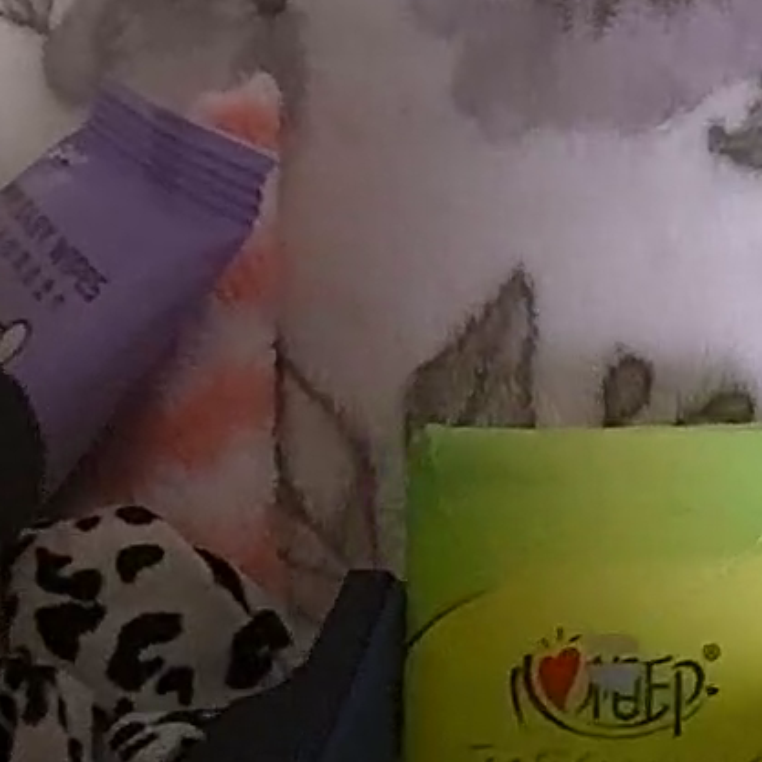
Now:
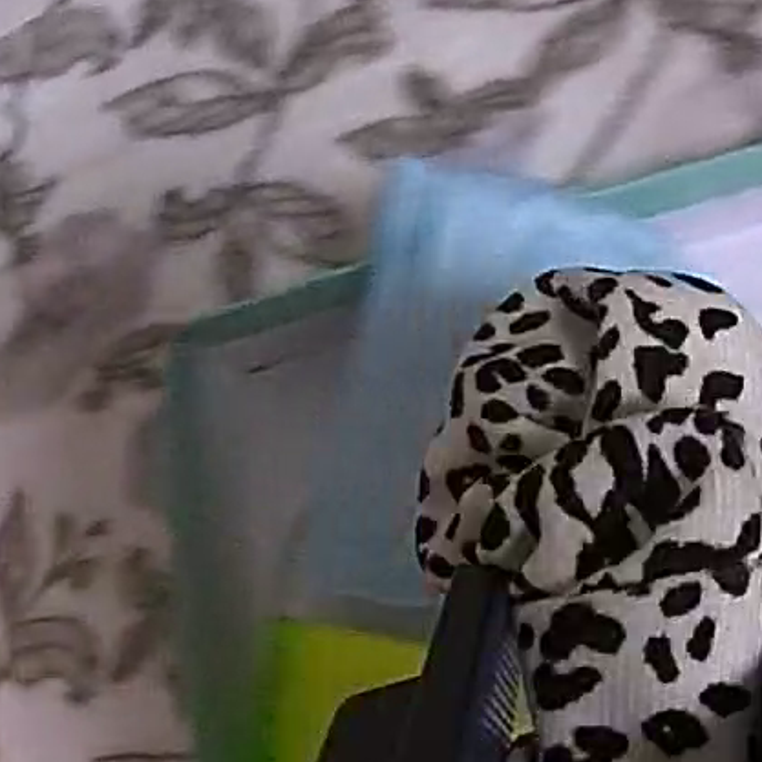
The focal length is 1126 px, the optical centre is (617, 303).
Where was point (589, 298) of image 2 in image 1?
moved
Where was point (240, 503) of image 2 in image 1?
out of view
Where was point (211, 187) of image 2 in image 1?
out of view
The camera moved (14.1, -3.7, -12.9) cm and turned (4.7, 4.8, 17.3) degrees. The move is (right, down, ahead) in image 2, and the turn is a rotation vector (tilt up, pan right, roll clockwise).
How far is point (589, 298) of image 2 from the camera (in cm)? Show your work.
In image 1: it moved, so can't triangulate
Depth ≈ 13.3 cm
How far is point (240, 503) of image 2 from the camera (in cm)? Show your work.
In image 1: out of view, so can't triangulate
Depth ≈ 25.5 cm
